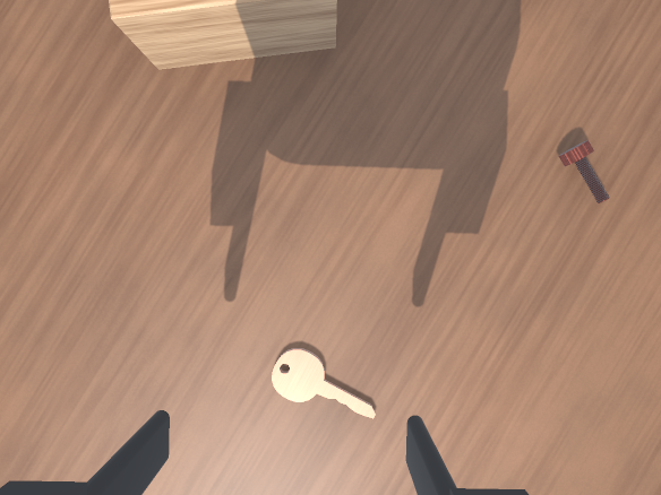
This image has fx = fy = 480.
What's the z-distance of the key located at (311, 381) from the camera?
7.5 in
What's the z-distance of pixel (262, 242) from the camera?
7.7 in
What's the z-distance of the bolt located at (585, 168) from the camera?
7.4 in
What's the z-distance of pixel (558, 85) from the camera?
7.7 in
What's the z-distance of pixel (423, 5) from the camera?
7.7 in
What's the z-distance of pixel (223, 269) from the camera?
7.7 in
